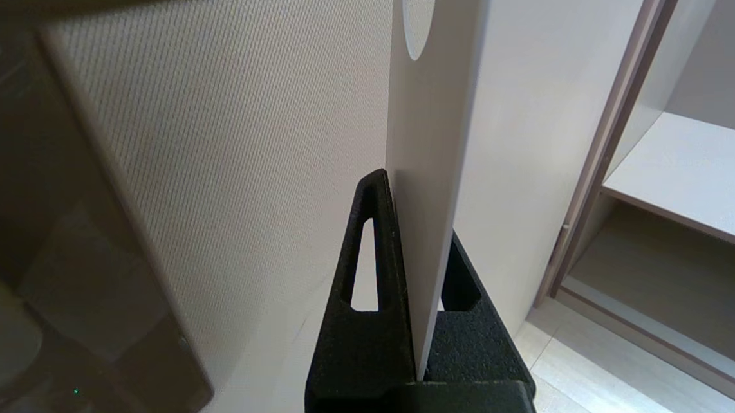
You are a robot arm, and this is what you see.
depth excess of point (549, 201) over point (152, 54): 605 mm.
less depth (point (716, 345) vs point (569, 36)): Point (569, 36).
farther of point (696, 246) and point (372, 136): Point (696, 246).
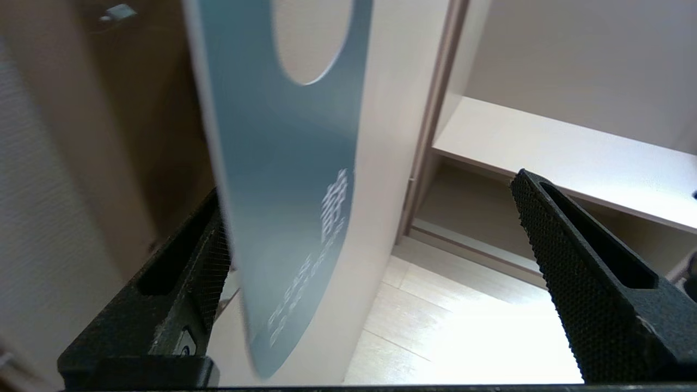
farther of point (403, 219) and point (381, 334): Point (403, 219).
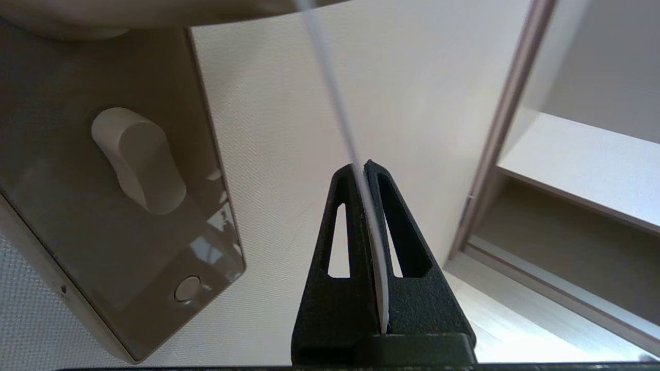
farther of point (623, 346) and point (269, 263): Point (623, 346).
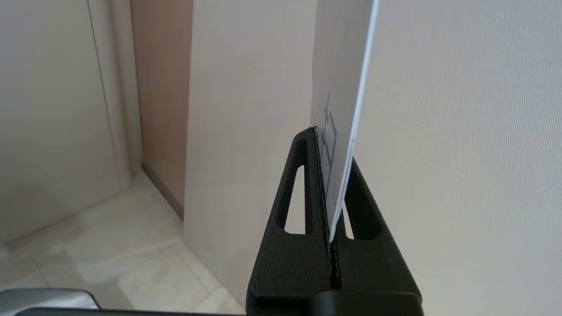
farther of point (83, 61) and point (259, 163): Point (83, 61).
